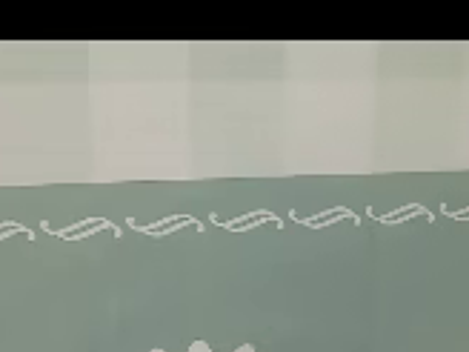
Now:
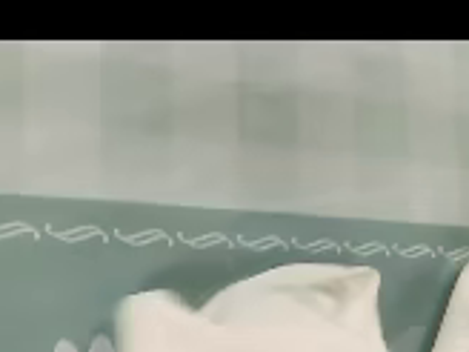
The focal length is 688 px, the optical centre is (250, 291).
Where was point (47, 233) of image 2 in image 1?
[134, 230]
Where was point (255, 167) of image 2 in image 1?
[395, 117]
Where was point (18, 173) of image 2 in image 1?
[95, 160]
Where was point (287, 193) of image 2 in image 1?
[436, 148]
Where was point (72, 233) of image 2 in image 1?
[163, 227]
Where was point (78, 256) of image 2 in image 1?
[171, 253]
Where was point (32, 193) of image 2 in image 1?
[114, 183]
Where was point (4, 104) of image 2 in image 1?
[70, 72]
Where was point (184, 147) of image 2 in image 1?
[300, 101]
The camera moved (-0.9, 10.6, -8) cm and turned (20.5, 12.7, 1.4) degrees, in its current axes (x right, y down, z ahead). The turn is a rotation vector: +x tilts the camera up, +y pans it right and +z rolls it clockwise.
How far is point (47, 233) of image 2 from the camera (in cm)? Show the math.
In image 1: (134, 230)
Lens distortion: small
Without the rotation = (134, 230) rotated by (-20.5, -12.7, -1.4) degrees = (-39, 492)
Disparity in y = 492 - 233 = 259 px
Pixels from centre = 492 - 291 = 201 px
Depth = (focal length * move down - pixels from centre * move ahead) / disparity = (688 * 10.6 - 201 * (-8)) / 259 = (7292.8 - (-1608)) / 259 = 8900.8 / 259 = 34.4 cm
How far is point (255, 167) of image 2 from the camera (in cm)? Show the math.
In image 1: (395, 117)
Lens distortion: small
Without the rotation = (395, 117) rotated by (-20.5, -12.7, -1.4) degrees = (236, 367)
Disparity in y = 367 - 167 = 200 px
Pixels from centre = 367 - 291 = 76 px
Depth = (focal length * move down - pixels from centre * move ahead) / disparity = (688 * 10.6 - 76 * (-8)) / 200 = (7292.8 - (-608)) / 200 = 7900.8 / 200 = 39.5 cm
